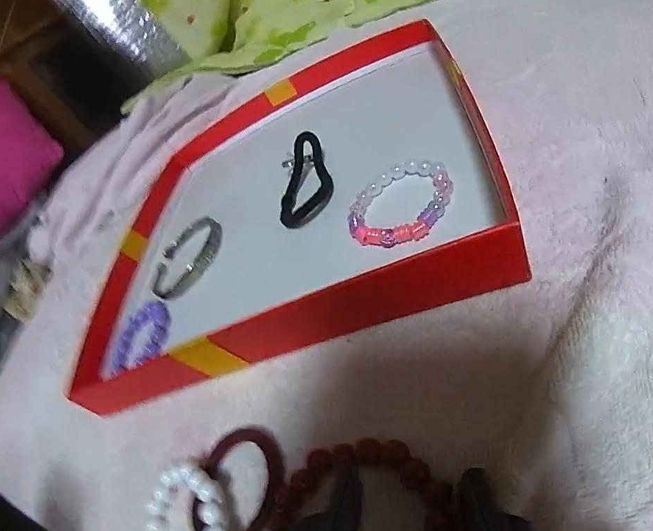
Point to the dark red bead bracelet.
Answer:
[400, 505]

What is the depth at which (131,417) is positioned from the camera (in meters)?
0.226

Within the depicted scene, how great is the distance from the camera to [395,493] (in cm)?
11.8

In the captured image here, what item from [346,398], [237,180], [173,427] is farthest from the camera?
[237,180]

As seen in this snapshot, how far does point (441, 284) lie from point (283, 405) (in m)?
0.078

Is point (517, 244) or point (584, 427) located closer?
point (584, 427)

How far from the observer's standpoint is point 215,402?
18.9 cm

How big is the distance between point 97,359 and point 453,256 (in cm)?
24.0

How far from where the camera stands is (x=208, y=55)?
2.705 feet

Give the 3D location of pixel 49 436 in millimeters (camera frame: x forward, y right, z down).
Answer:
(295, -247, 124)

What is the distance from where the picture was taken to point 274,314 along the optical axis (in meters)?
0.159

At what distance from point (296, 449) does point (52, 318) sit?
1.533ft

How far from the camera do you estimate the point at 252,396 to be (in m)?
0.177

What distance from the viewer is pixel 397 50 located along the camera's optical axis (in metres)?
0.324

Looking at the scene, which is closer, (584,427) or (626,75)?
(584,427)

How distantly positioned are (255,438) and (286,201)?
134 mm

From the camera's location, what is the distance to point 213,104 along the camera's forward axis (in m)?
0.585

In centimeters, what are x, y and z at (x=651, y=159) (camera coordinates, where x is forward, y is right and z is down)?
(15.2, 14.2, -5.9)
